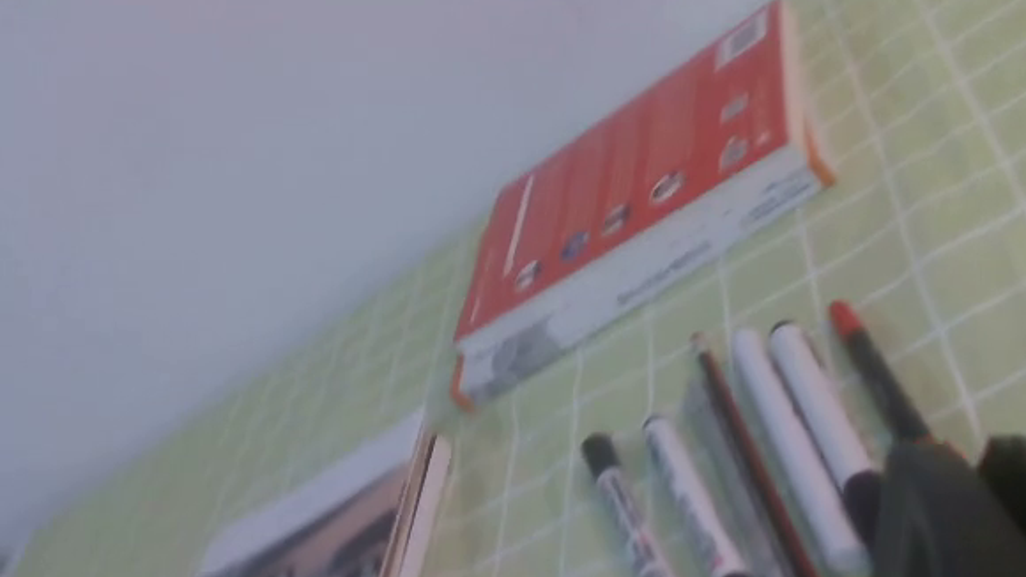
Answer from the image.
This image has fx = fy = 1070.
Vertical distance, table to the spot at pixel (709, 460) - 0 mm
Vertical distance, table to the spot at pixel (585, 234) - 30 mm
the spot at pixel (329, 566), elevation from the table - 28 mm
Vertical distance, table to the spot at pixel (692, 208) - 28 mm
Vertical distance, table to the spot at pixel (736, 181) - 28 mm
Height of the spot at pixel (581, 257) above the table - 29 mm
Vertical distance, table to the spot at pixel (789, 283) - 0 mm
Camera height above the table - 280 mm
